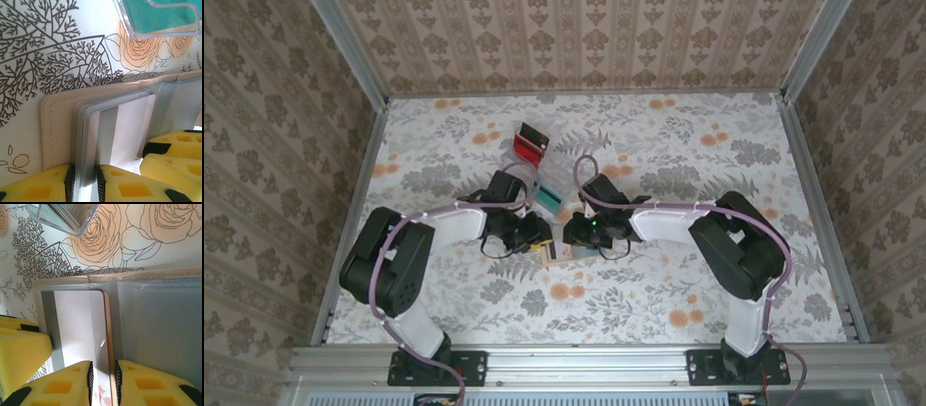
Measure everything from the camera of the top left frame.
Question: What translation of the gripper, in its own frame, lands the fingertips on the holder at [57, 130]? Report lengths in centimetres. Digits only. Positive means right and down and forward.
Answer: (-1.3, -2.7, -0.1)

